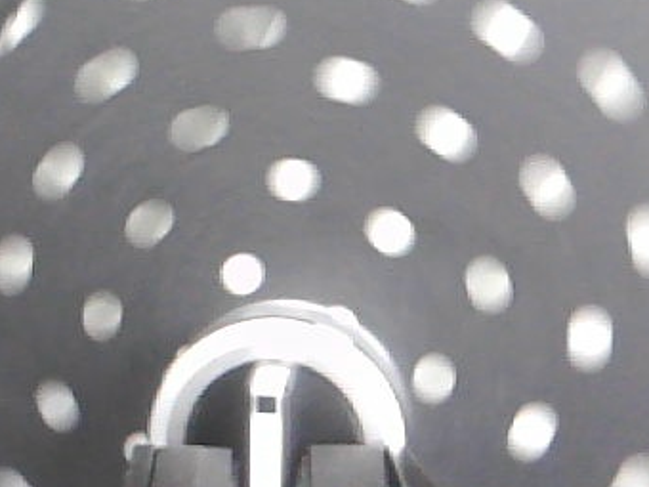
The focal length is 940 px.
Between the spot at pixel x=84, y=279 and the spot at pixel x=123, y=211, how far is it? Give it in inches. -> 0.5 inches
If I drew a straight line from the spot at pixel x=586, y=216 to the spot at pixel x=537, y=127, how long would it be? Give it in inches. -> 0.6 inches
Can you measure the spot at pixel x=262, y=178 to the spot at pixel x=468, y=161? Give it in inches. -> 1.2 inches
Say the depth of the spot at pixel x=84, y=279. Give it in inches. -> 5.6 inches
